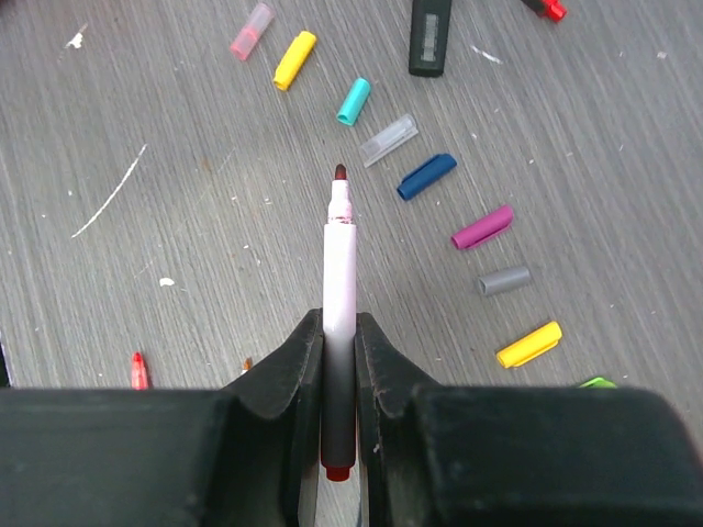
Kindly provide the distance between pixel 178,58 and the uncapped pen at 342,243. A rough figure will do. Reply in plain English. Answer: It comes to 10 inches.
How far away does the uncapped pen at 342,243 sit from the point where this was shot? A rough figure will do. Reply in plain English. Answer: Estimated at 5 inches.
Tell me the distance between the camera and pixel 695,235. A rough figure will do. Reply in plain English. Answer: It's about 11 inches away.
What depth would a depth sensor at the camera report for pixel 299,302? A rough figure will do. Reply in plain English. Answer: Close to 11 inches.
camera to pixel 63,374 distance pls
A rough figure will do. Reply in plain English. Answer: Its depth is about 11 inches.
What distance separates pixel 178,58 from the camera? A rough figure will do. Reply in plain English. Answer: It's roughly 12 inches from the lens.
depth from camera for pixel 78,175
A rough figure will do. Reply in plain English. Answer: I'd estimate 12 inches.
I want to know how far pixel 208,116 is from the camera. A rough figure will do. Reply in plain English. Answer: 12 inches.
